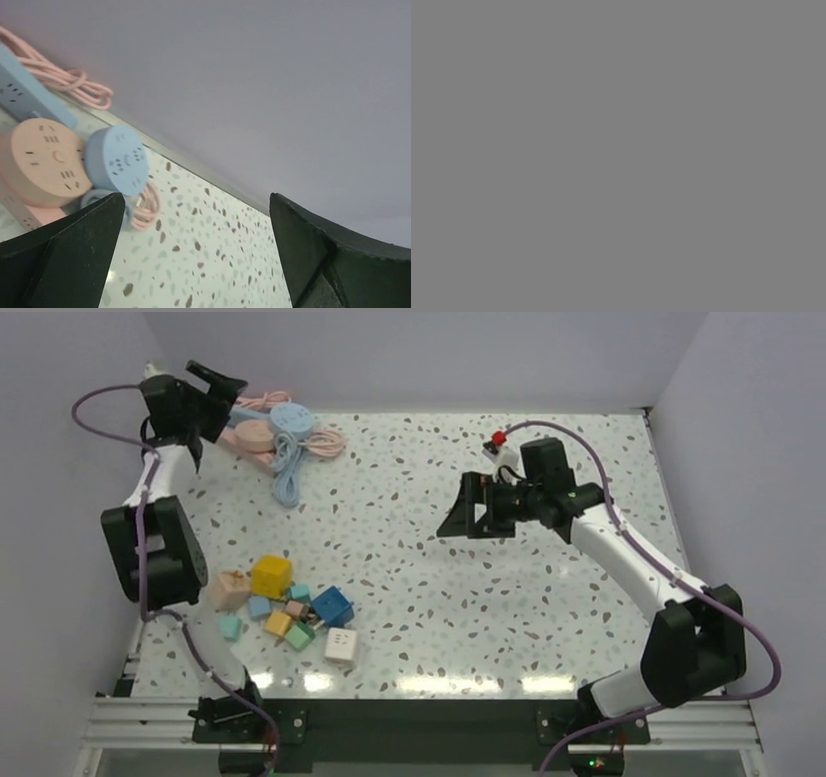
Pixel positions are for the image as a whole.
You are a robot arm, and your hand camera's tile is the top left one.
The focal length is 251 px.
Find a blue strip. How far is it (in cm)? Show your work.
Position in the image: (32, 96)
Edges: (9, 113), (39, 83)
Span in pixels = sqrt((39 - 9)^2 + (113 - 83)^2) = 42 px
True span: about 5.0 cm
Distance from the camera = focal length * true span / span in pixels = 251 * 5.0 / 42 = 29.9 cm
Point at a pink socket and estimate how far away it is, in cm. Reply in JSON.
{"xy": [45, 161], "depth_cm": 26.8}
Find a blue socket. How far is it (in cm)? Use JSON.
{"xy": [117, 161], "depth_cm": 31.6}
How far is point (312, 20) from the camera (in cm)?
27.3
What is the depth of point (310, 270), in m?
0.09
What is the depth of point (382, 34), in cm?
28.1
